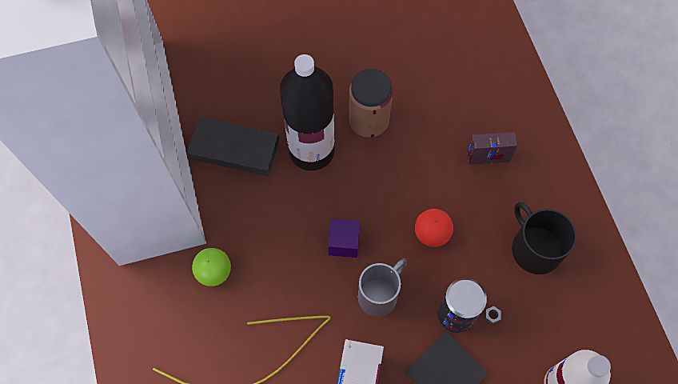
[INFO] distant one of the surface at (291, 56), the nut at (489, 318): The surface at (291, 56)
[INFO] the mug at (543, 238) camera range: 1.4 m
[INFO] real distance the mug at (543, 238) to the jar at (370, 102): 0.4 m
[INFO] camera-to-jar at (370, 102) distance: 1.3 m
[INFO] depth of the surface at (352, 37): 1.5 m
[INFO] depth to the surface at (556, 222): 1.3 m
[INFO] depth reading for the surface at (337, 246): 1.3 m
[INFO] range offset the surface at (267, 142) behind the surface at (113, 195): 0.3 m
